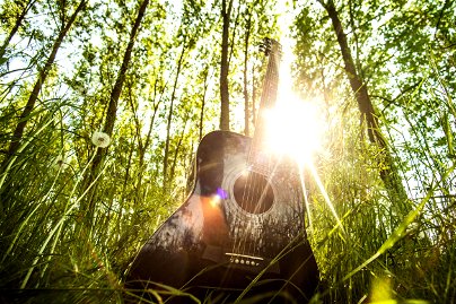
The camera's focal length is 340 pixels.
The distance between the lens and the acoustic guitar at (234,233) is 101.9 cm.
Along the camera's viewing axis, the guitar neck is 151.8 cm out.
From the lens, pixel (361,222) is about 99.4 cm away.
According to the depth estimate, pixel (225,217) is 104.1 cm from the camera.
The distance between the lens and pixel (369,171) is 106.4 cm.
